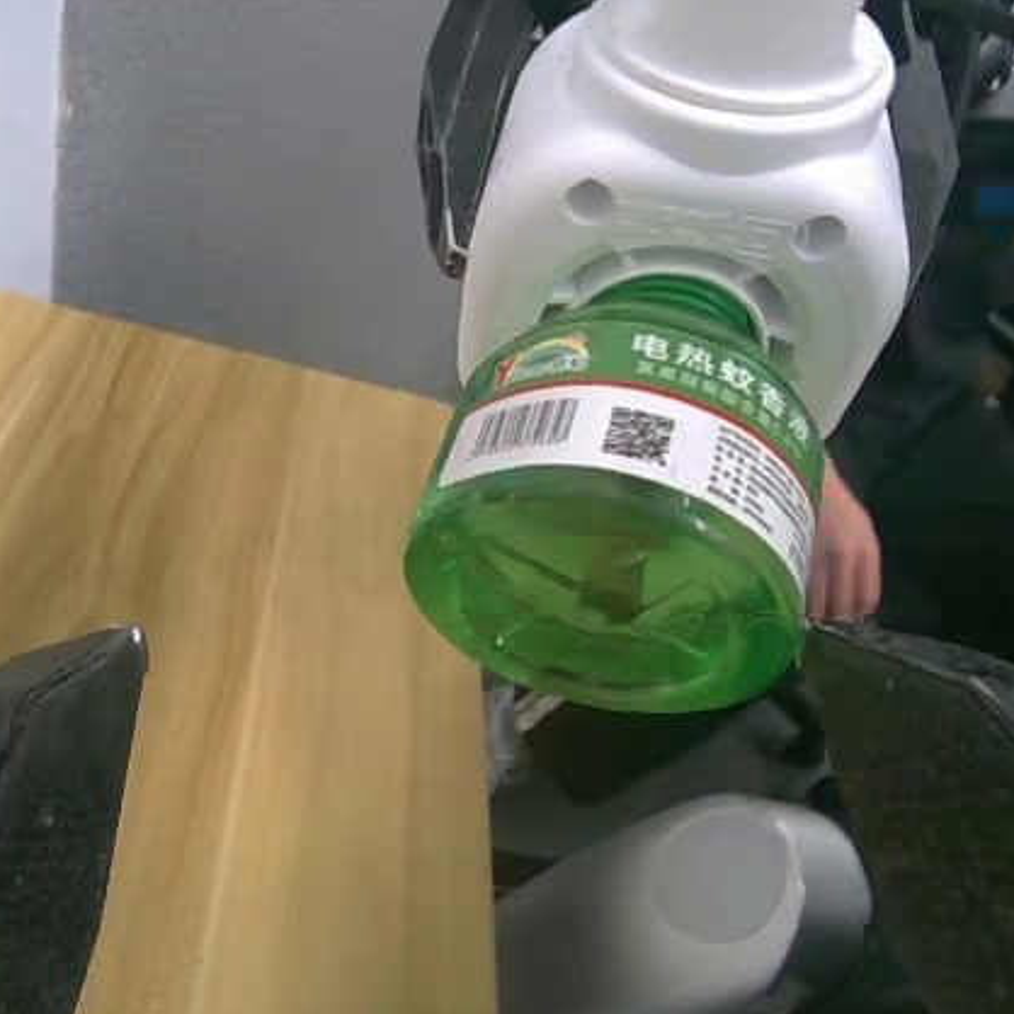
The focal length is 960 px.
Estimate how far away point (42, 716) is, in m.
0.076
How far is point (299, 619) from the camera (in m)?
0.411
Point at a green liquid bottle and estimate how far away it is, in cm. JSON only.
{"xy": [610, 549], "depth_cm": 9.4}
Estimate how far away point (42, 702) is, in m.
0.077
